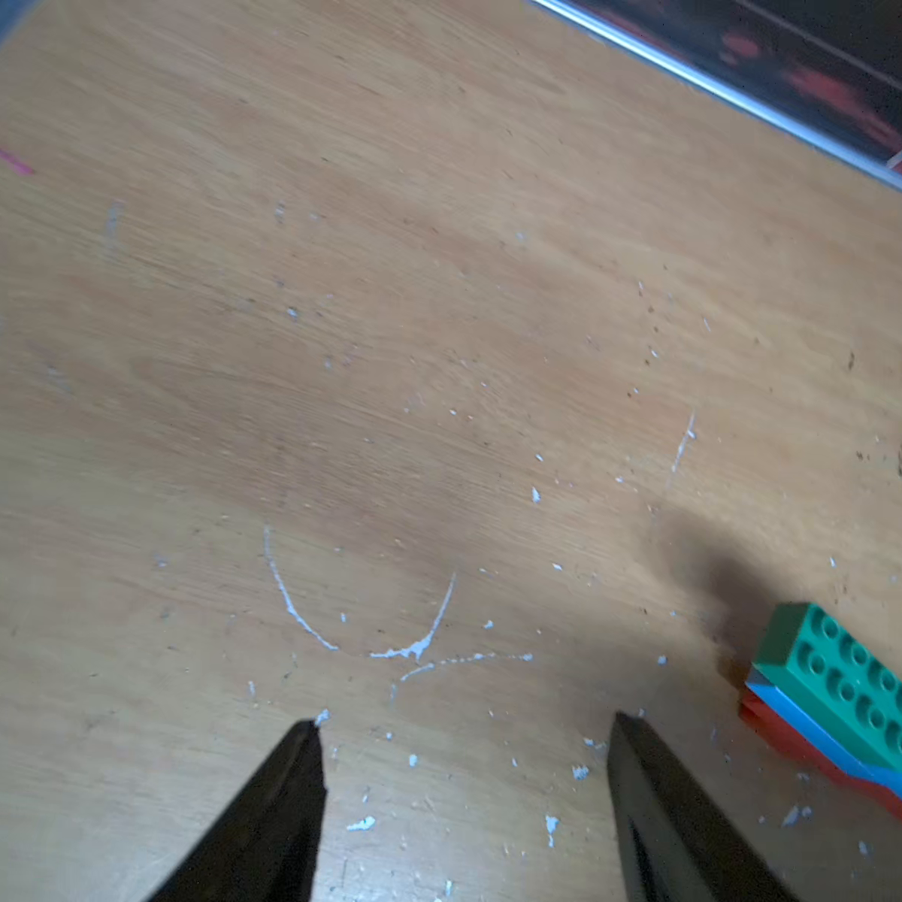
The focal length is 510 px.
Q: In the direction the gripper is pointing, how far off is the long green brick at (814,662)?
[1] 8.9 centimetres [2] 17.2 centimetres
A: [1]
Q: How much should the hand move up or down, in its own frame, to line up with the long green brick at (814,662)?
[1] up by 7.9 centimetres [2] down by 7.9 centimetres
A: [2]
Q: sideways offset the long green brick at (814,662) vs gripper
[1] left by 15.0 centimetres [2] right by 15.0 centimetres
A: [2]
